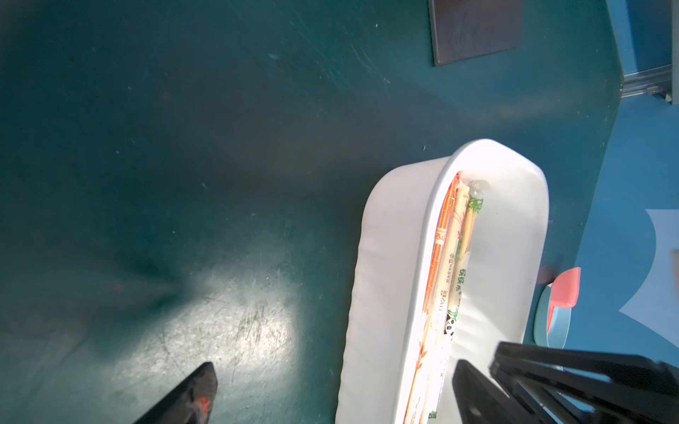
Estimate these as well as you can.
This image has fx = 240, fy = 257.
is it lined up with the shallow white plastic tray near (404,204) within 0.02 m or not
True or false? False.
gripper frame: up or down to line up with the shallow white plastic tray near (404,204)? Up.
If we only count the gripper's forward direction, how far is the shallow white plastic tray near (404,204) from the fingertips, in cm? About 5.3 cm.
